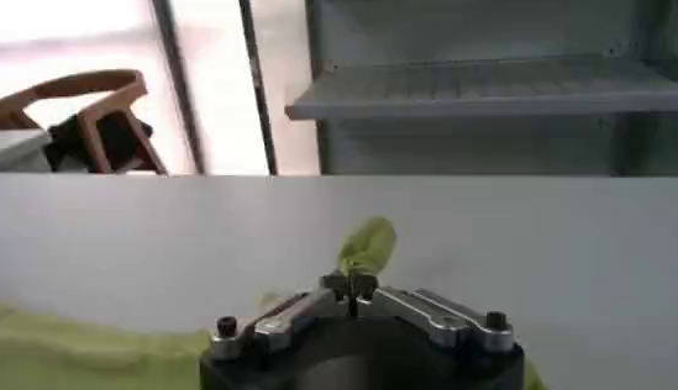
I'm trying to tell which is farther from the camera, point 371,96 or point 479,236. point 371,96
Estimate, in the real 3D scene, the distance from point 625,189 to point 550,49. 94.1 cm
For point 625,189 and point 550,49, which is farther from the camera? point 550,49
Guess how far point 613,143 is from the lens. 120.1 cm
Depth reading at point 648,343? 22.9 cm
